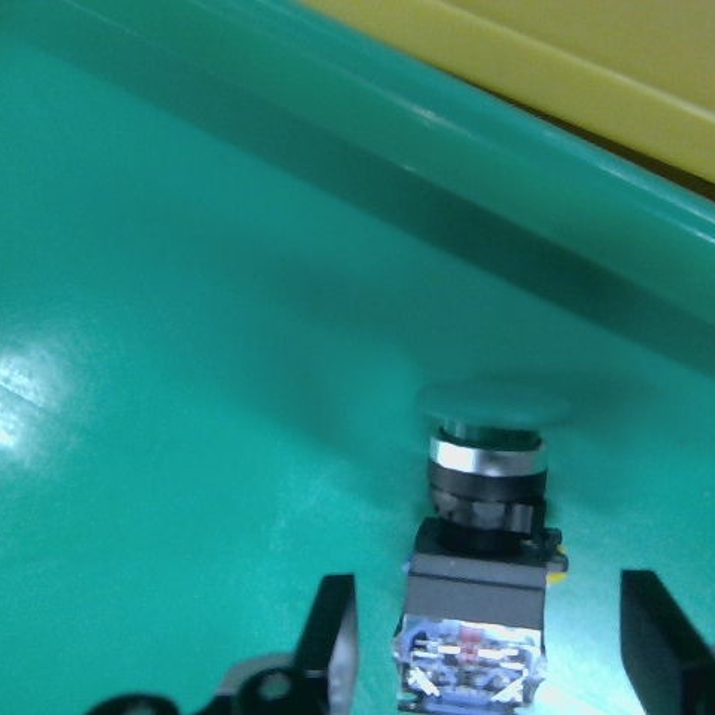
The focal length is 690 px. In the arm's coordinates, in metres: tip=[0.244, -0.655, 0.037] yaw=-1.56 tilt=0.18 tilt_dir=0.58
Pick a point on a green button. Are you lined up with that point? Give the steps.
Green button: at (484, 464)
Spot straight below the gripper: (486, 599)
Error right in the image ~ 0.000 m
Error up in the image ~ 0.032 m
Image right, in the arm's axes = (cos(yaw), sin(yaw)) = (cos(-1.56), sin(-1.56)) = (0.011, -1.000)
Image up, in the arm's axes = (-sin(yaw), cos(yaw)) = (1.000, 0.011)
Move = error right * image right + error up * image up = 0.000 * (0.011, -1.000) + 0.032 * (1.000, 0.011) = (0.032, 0.000) m
Goal = tip + move = (0.244, -0.655) + (0.032, 0.000) = (0.276, -0.655) m
Distance to move = sqrt(0.032**2 + 0.000**2) = 0.032 m
Lined up (within 0.02 m)? 0.032 >= 0.02, so no
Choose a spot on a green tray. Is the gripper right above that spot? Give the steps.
Green tray: at (134, 298)
Spot straight below the gripper: (486, 599)
Error right in the image ~ -0.099 m
Error up in the image ~ 0.078 m
Image right, in the arm's axes = (cos(yaw), sin(yaw)) = (cos(-1.56), sin(-1.56)) = (0.011, -1.000)
Image up, in the arm's axes = (-sin(yaw), cos(yaw)) = (1.000, 0.011)
Move = error right * image right + error up * image up = -0.099 * (0.011, -1.000) + 0.078 * (1.000, 0.011) = (0.077, 0.100) m
Goal = tip + move = (0.244, -0.655) + (0.077, 0.100) = (0.321, -0.555) m
Distance to move = sqrt(0.077**2 + 0.100**2) = 0.126 m
Lined up (within 0.02 m)? 0.126 >= 0.02, so no
